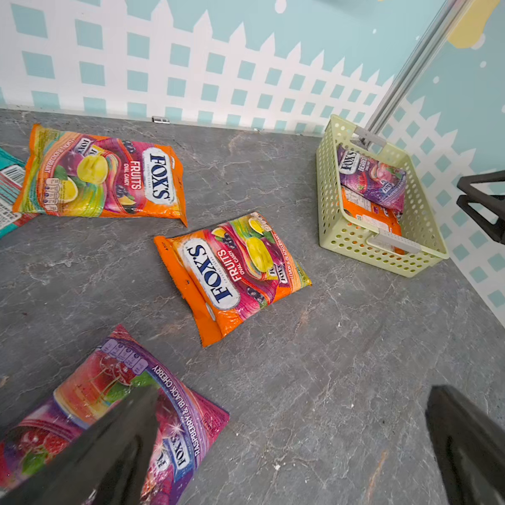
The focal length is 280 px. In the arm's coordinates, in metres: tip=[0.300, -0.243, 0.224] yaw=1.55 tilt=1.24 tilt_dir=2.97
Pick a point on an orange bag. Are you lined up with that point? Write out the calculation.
Orange bag: at (232, 269)
Where the gripper would land, going straight down: (193, 471)
Error right in the image ~ 0.005 m
Error up in the image ~ 0.190 m
Image right, in the arm's axes = (cos(yaw), sin(yaw)) = (cos(1.55), sin(1.55)) = (0.021, 1.000)
Image up, in the arm's axes = (-sin(yaw), cos(yaw)) = (-1.000, 0.021)
Move = error right * image right + error up * image up = 0.005 * (0.021, 1.000) + 0.190 * (-1.000, 0.021) = (-0.190, 0.009) m
Goal = tip + move = (0.300, -0.243) + (-0.190, 0.009) = (0.110, -0.234) m
Distance to move = sqrt((-0.190)**2 + 0.009**2) = 0.190 m
Lined up (within 0.02 m)? 0.190 >= 0.02, so no
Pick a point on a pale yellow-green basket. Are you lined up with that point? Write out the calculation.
Pale yellow-green basket: at (348, 235)
Where the gripper would land, going straight down: (193, 471)
Error right in the image ~ 0.167 m
Error up in the image ~ 0.277 m
Image right, in the arm's axes = (cos(yaw), sin(yaw)) = (cos(1.55), sin(1.55)) = (0.021, 1.000)
Image up, in the arm's axes = (-sin(yaw), cos(yaw)) = (-1.000, 0.021)
Move = error right * image right + error up * image up = 0.167 * (0.021, 1.000) + 0.277 * (-1.000, 0.021) = (-0.273, 0.173) m
Goal = tip + move = (0.300, -0.243) + (-0.273, 0.173) = (0.027, -0.070) m
Distance to move = sqrt((-0.273)**2 + 0.173**2) = 0.323 m
Lined up (within 0.02 m)? 0.323 >= 0.02, so no
